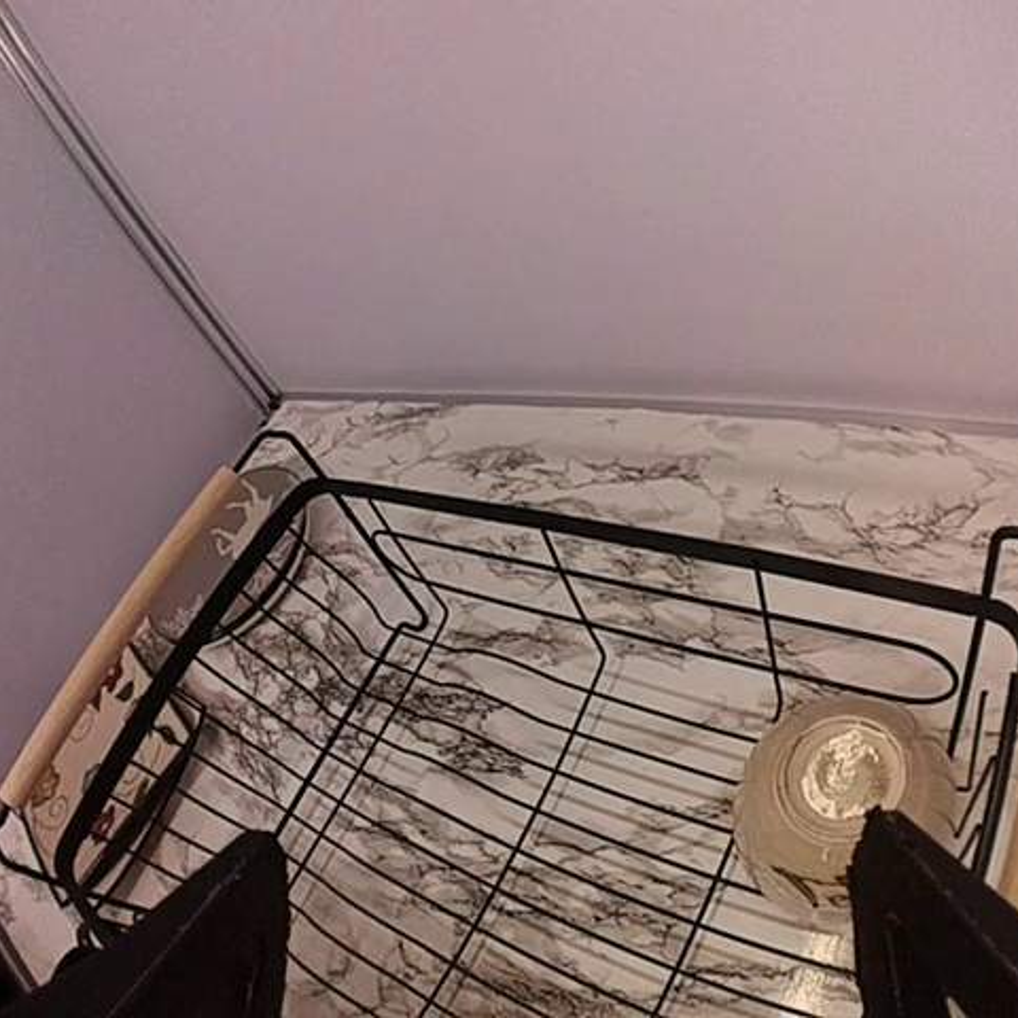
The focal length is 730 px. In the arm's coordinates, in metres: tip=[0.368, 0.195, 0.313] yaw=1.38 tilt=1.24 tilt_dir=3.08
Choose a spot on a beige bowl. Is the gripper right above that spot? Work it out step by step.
Beige bowl: pixel (840, 758)
Going straight down, the gripper lands at: (772, 995)
Offset right in the picture ~ 0.051 m
Offset up in the picture ~ 0.092 m
Picture right, in the arm's axes = (cos(yaw), sin(yaw)) = (cos(1.38), sin(1.38)) = (0.190, 0.982)
Picture up, in the arm's axes = (-sin(yaw), cos(yaw)) = (-0.982, 0.190)
Move = offset right * picture right + offset up * picture up = 0.051 * (0.190, 0.982) + 0.092 * (-0.982, 0.190) = (-0.081, 0.068) m
Target = tip + move = (0.368, 0.195) + (-0.081, 0.068) = (0.287, 0.263) m
Distance to move = sqrt((-0.081)**2 + 0.068**2) = 0.106 m
Lined up (within 0.02 m)? 0.106 >= 0.02, so no
